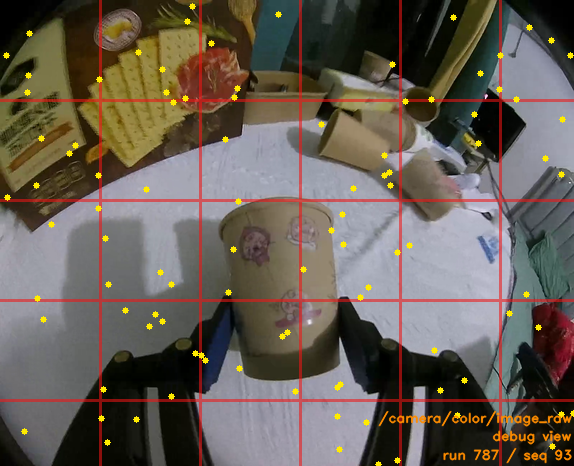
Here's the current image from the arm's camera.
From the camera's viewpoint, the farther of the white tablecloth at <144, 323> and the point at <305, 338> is the white tablecloth at <144, 323>.
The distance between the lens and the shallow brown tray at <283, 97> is 26.8 cm.
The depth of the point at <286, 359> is 8.6 cm.
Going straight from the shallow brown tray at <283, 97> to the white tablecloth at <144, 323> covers 32.2 cm.
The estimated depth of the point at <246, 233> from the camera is 9.7 cm.
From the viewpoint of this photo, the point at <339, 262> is 20.1 cm away.
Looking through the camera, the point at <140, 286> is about 15.0 cm away.
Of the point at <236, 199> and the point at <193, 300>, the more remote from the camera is the point at <236, 199>.
